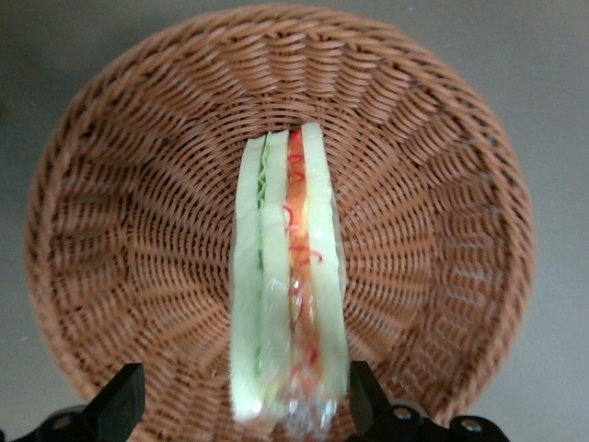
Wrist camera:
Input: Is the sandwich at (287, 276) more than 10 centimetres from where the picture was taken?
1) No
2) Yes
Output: 2
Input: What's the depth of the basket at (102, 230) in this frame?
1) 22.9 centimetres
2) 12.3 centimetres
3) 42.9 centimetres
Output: 1
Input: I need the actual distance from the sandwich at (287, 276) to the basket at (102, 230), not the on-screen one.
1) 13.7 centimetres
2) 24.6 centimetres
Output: 1
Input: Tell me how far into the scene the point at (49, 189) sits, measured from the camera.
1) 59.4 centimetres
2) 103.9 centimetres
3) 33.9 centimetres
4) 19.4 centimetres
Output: 4
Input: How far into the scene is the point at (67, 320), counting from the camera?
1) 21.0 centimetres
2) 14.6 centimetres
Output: 1
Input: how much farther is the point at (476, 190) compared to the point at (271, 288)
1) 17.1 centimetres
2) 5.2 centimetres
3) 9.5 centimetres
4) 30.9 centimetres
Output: 2
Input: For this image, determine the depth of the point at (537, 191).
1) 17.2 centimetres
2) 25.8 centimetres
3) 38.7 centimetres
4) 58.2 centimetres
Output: 2
